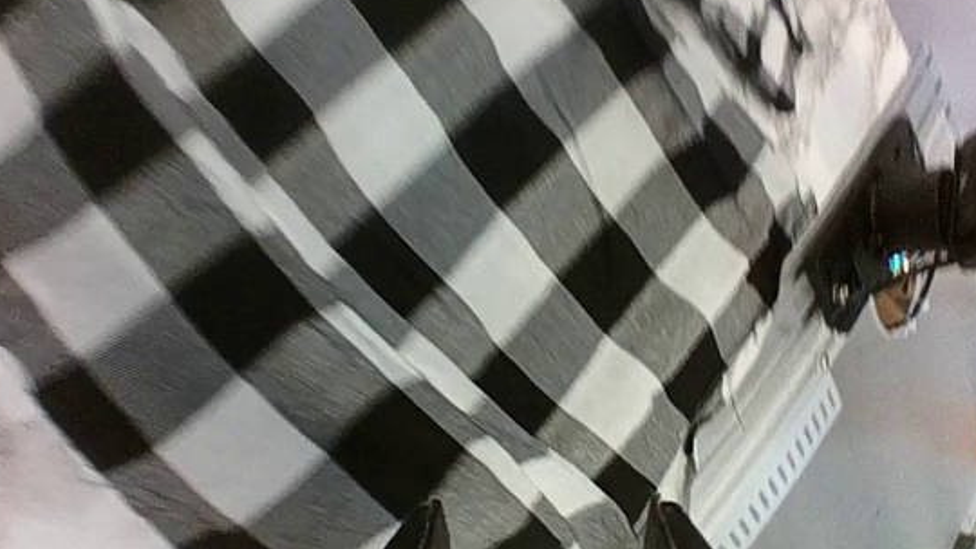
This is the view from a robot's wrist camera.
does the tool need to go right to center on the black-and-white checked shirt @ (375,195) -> no
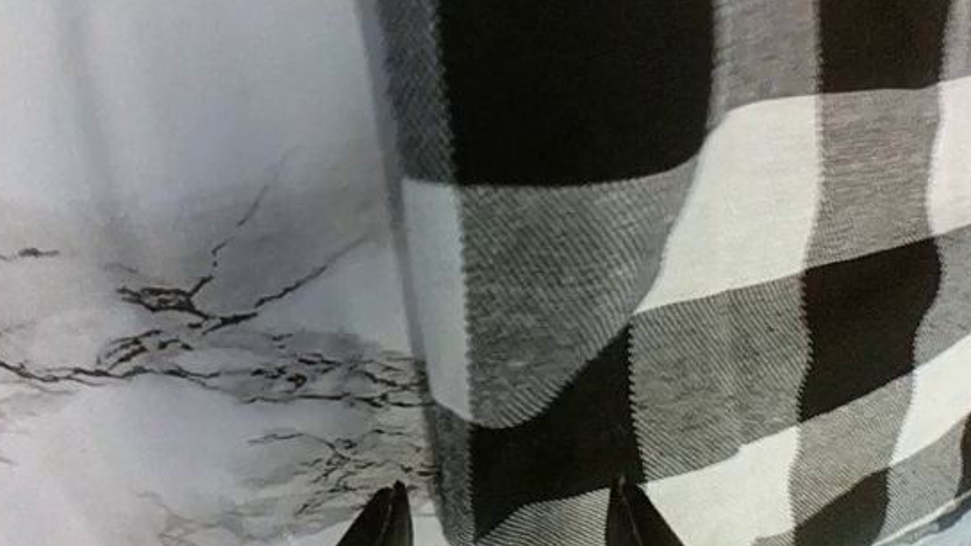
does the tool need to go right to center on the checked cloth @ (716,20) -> yes
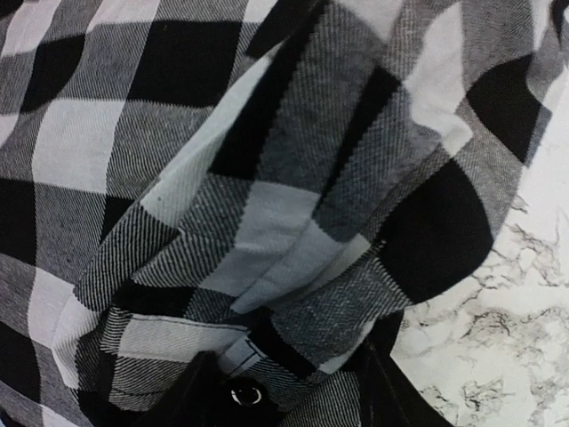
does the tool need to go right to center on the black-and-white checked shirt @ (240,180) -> no
